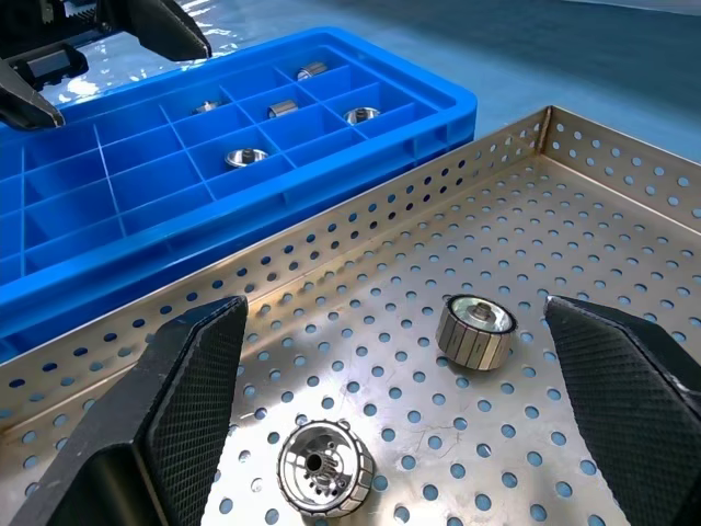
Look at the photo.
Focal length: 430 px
[request] Estimate depth: pixel x=387, y=92. Use inches.
[reply] Approximately 14.0 in
[request] Is it pixel x=444, y=98 or pixel x=456, y=353 that's closer to the camera?
[reply] Pixel x=456, y=353
[request] What is the distance between pixel x=651, y=178 and pixel x=444, y=98, measured point to point in inches?
[reply] Approximately 5.6 in
